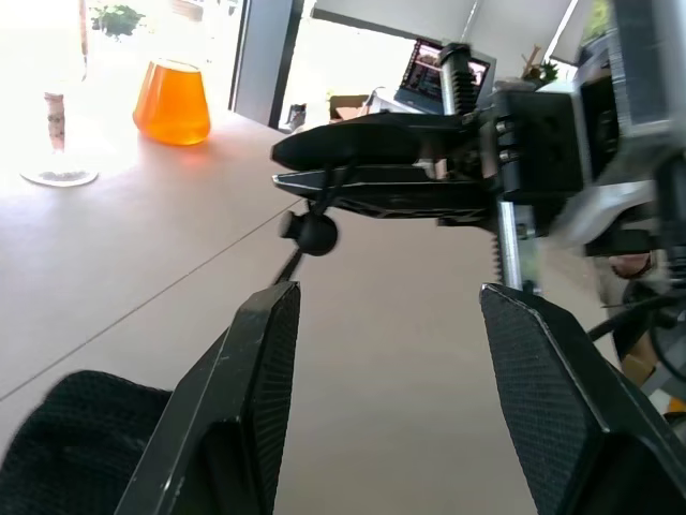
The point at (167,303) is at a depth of 0.300 m.
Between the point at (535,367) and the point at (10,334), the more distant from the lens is the point at (10,334).
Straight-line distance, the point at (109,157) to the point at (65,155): 0.042 m.
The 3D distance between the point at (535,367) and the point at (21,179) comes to 0.457 m.
